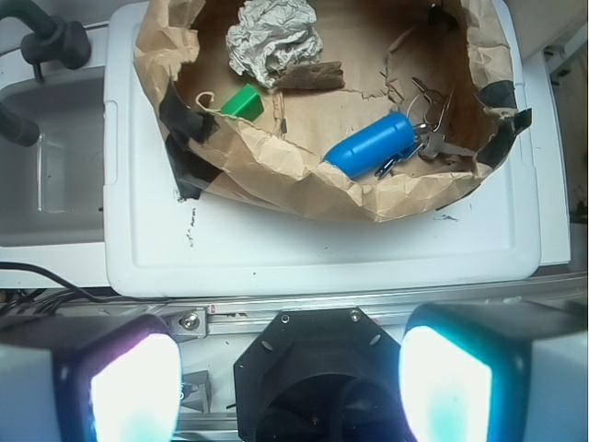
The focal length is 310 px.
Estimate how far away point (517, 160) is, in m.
0.278
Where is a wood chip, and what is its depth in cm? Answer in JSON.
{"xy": [311, 77], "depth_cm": 27.9}
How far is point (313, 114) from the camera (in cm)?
29.0
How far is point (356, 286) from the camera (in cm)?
27.8
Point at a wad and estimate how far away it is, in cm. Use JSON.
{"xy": [273, 38], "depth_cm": 26.4}
